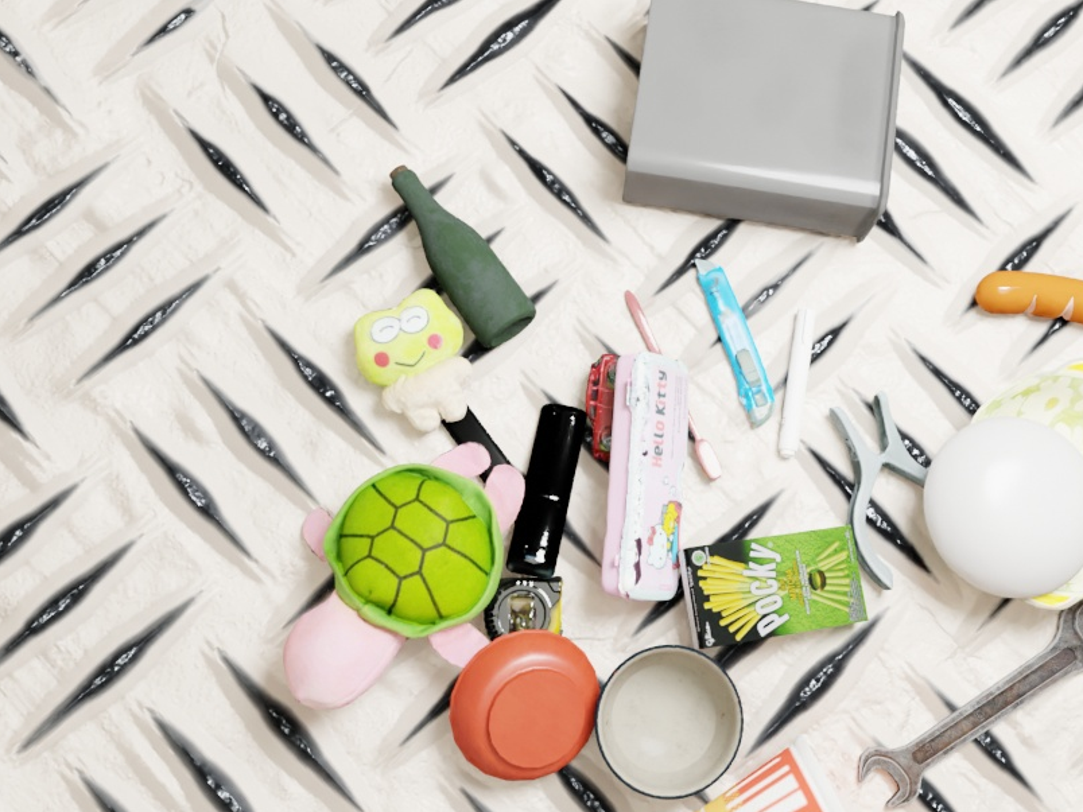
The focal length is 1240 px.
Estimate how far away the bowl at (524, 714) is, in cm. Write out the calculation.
Edges: (450, 700), (598, 699)
Real span ~ 11.5 cm
Span in pixels = sqrt((598 - 450)**2 + (700 - 699)**2) = 148 px
Distance = focal length * real span / span in pixels = 1240 * 11.5 / 148 = 96.4 cm
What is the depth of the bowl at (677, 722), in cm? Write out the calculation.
Edges: (668, 645), (668, 800)
Real span ~ 12.3 cm
Span in pixels = 800 - 645 = 155 px
Distance = focal length * real span / span in pixels = 1240 * 12.3 / 155 = 98.4 cm
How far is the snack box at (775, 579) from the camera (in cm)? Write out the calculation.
Edges: (686, 600), (860, 571)
Real span ~ 14.4 cm
Span in pixels = sqrt((860 - 686)**2 + (600 - 571)**2) = 176 px
Distance = focal length * real span / span in pixels = 1240 * 14.4 / 176 = 101.5 cm
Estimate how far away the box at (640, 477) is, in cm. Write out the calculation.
Edges: (656, 352), (640, 601)
Real span ~ 20.3 cm
Span in pixels = sqrt((656 - 640)**2 + (601 - 352)**2) = 250 px
Distance = focal length * real span / span in pixels = 1240 * 20.3 / 250 = 100.7 cm
